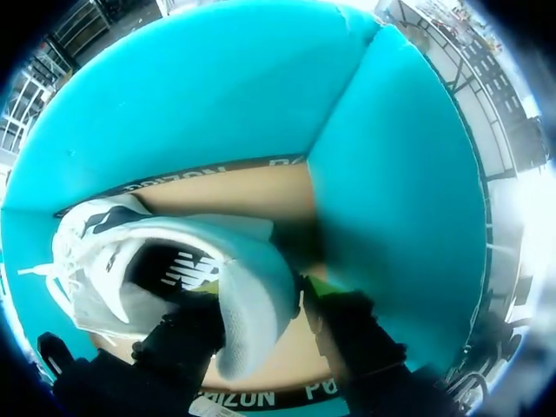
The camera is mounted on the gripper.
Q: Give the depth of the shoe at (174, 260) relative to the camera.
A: Around 119 mm
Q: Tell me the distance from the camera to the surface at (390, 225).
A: Around 68 mm
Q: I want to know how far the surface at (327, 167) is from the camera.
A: Around 125 mm
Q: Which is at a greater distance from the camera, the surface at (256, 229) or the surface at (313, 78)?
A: The surface at (256, 229)
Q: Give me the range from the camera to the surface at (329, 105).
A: Around 89 mm
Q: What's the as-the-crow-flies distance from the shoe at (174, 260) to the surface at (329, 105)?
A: Around 146 mm
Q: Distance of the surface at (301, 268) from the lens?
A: Around 167 mm
